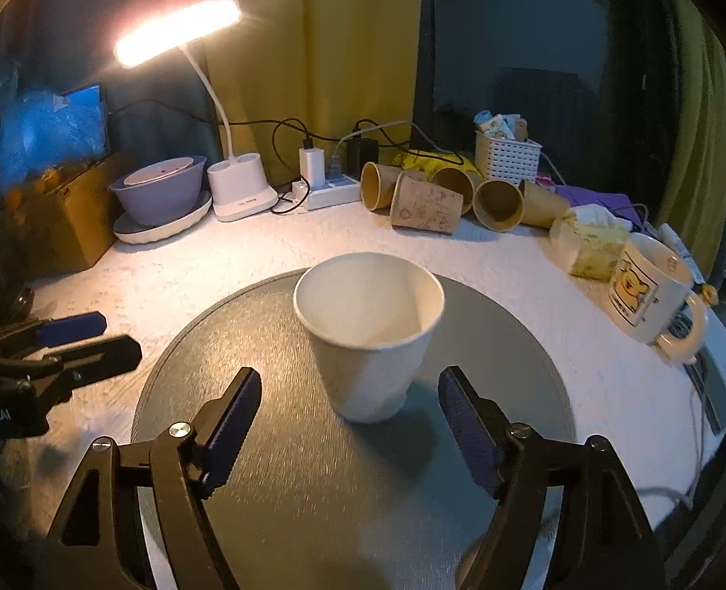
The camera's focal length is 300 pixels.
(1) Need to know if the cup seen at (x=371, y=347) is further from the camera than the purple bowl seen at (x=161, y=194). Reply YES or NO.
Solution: NO.
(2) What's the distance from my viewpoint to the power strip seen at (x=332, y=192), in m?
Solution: About 0.427 m.
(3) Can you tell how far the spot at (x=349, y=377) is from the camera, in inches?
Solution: About 5.2 in.
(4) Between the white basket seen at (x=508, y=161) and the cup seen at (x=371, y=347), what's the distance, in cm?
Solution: About 44.5 cm.
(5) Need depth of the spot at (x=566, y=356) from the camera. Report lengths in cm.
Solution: About 20.6 cm.
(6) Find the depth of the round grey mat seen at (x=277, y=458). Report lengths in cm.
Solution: About 14.8 cm.
